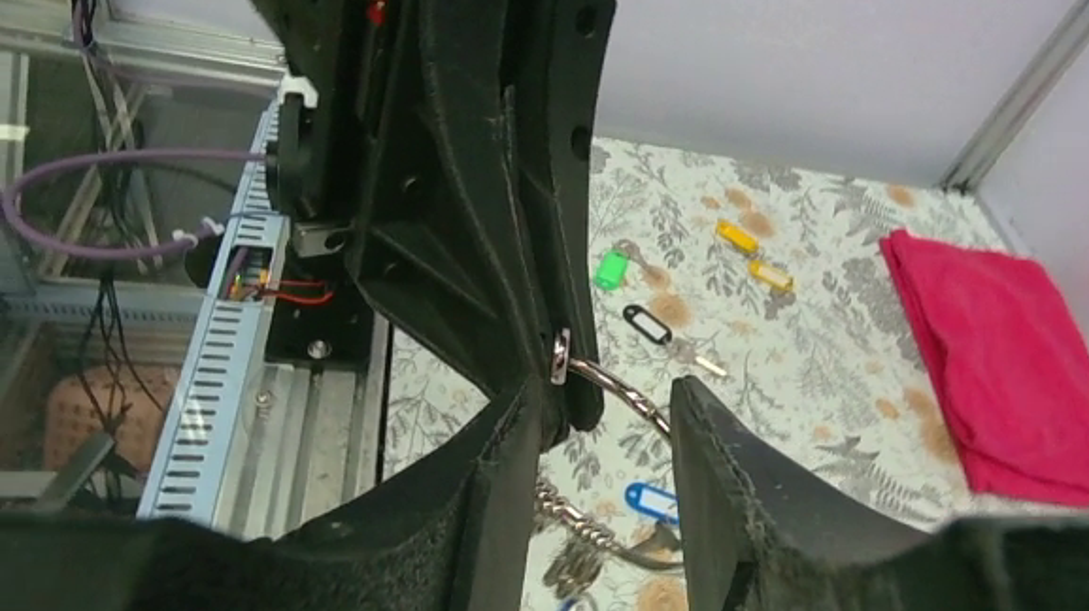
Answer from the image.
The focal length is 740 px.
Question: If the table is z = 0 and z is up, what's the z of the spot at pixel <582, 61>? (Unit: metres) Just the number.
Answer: 0.354

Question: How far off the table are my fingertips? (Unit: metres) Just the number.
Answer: 0.336

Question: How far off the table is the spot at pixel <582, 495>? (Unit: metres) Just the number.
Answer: 0.000

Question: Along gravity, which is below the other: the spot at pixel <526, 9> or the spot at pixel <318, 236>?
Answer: spot at pixel <318, 236>

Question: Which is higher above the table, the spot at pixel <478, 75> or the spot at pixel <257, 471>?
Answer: spot at pixel <478, 75>

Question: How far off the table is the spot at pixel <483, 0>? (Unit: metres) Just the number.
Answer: 0.369

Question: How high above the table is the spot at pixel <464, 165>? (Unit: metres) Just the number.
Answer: 0.336

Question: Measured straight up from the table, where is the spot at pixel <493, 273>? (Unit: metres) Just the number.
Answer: 0.315

